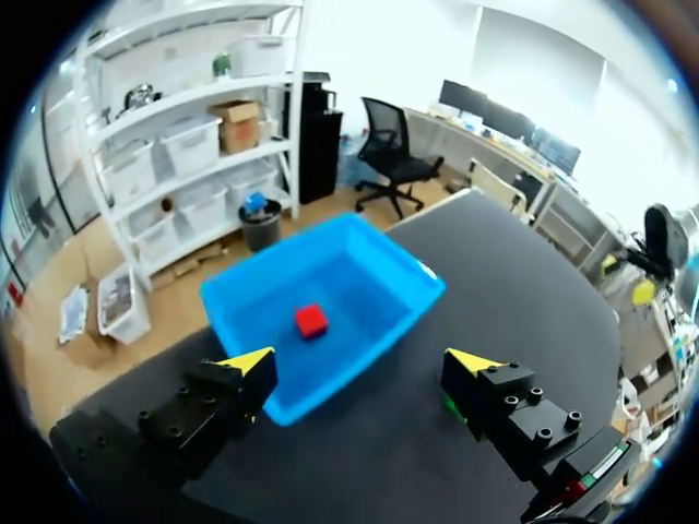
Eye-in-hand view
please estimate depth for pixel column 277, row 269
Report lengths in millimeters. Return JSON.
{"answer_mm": 277}

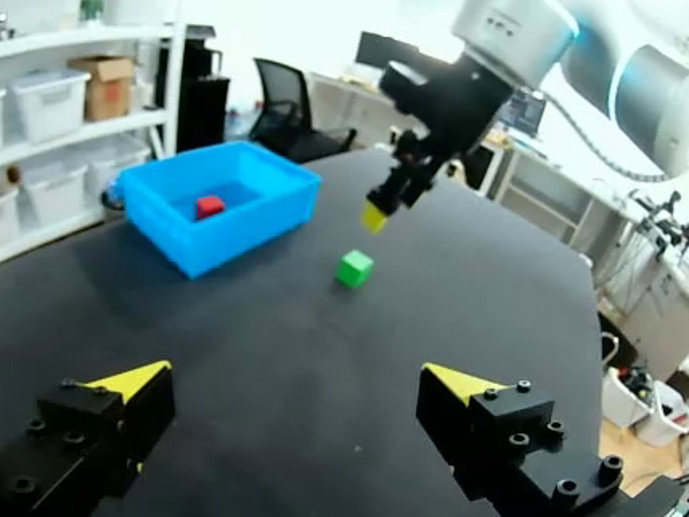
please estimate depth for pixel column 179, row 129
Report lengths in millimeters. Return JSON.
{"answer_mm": 1536}

